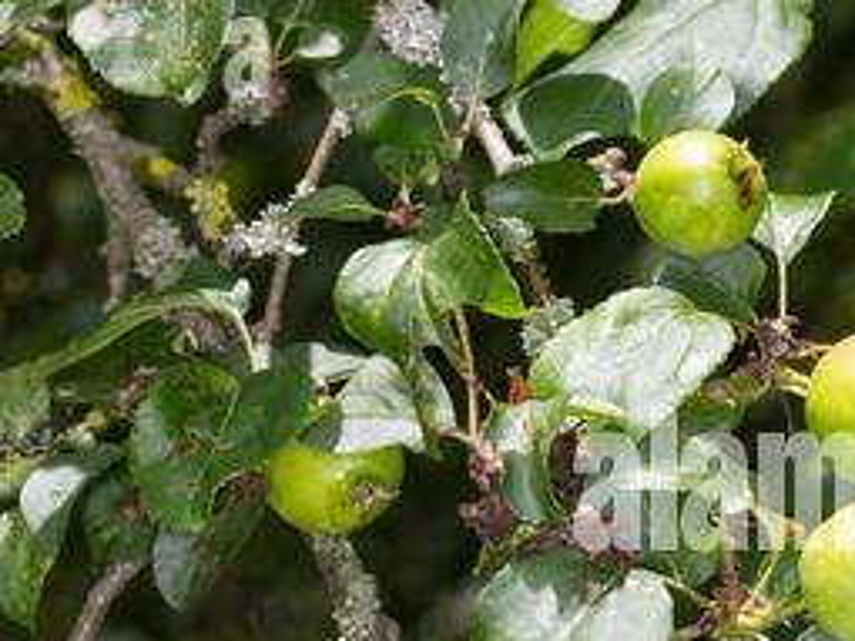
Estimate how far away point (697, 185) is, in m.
0.770
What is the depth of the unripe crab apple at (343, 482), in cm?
77.7
